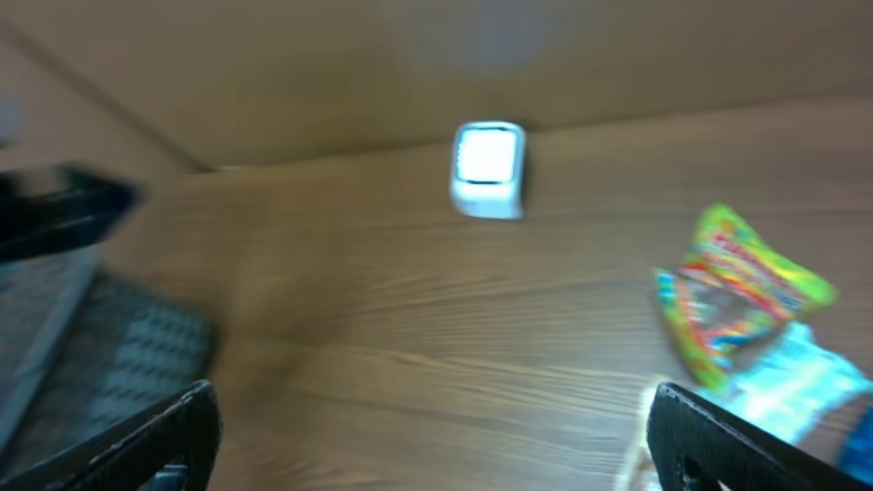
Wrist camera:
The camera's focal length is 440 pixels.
How many cm is the packet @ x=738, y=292 from the camera along each axis? The axes are x forward, y left, z up; give signed x, y, z. -> (45.9, -32.0, -5.1)
What is the camera-relative position of the white barcode scanner, in cm, with the axes x forward, y left, z up? -> (64.4, -8.2, 14.9)
